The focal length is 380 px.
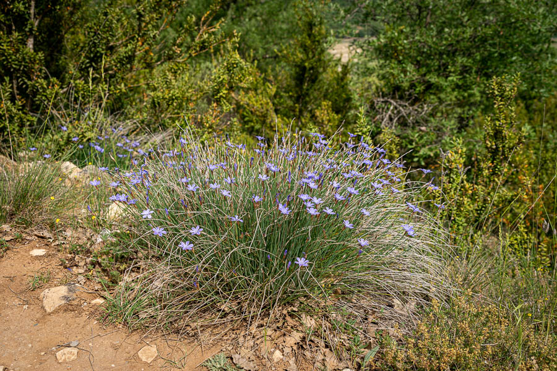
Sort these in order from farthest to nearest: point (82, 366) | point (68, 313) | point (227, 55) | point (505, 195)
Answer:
point (227, 55) > point (505, 195) > point (68, 313) > point (82, 366)

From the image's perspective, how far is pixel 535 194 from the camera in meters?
4.84

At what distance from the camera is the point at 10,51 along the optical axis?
4422mm

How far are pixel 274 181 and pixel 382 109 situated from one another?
12.8 feet

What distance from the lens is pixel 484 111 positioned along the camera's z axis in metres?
6.82

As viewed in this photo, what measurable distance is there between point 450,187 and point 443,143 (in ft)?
5.78

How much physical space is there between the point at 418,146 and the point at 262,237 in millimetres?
4010

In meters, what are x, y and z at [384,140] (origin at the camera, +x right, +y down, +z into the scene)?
(1.40, -0.59, 4.96)

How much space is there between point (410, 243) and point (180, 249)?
1687 millimetres

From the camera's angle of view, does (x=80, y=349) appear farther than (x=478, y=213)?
No

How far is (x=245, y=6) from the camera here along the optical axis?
10328 mm

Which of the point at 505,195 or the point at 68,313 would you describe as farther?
the point at 505,195

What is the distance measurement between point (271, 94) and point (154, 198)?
393 centimetres

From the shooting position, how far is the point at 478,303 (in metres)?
2.70

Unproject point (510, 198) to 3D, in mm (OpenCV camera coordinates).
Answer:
(2726, 149, 4438)

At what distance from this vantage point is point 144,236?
2.91 m

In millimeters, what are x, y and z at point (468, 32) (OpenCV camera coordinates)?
(2758, -2227, 5484)

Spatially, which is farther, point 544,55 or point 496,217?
point 544,55

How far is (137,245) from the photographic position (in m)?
2.87

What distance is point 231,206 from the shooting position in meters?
2.71

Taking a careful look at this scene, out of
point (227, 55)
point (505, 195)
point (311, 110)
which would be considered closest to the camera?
point (505, 195)

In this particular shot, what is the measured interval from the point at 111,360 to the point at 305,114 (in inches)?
197

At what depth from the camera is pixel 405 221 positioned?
289 cm
